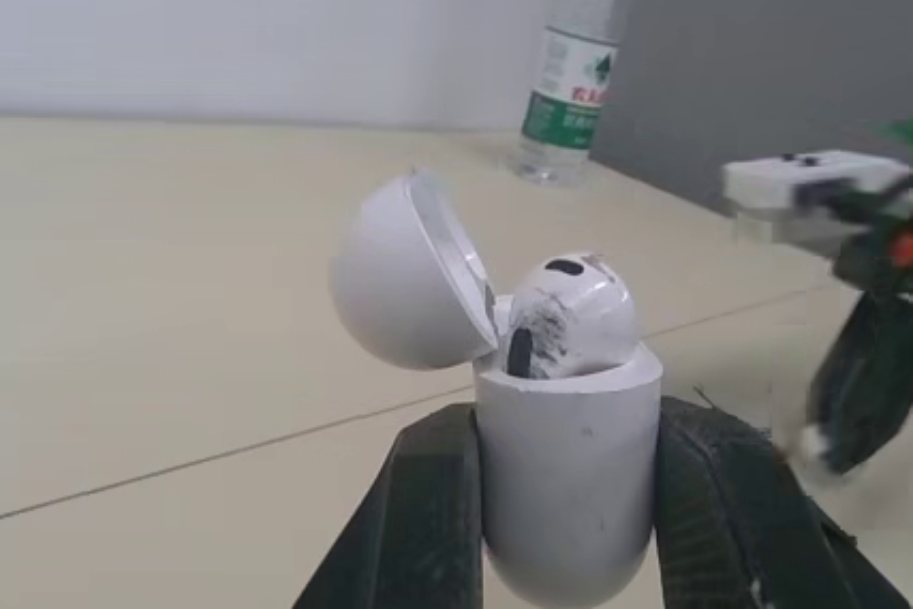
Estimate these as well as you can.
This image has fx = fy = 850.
Query: How wide is the earbud @ [571, 325], so I know how far to open the claw?
Result: approximately 1.3 centimeters
Query: What's the range from the camera to the earbud @ [571, 325]?
Result: approximately 8.5 centimeters
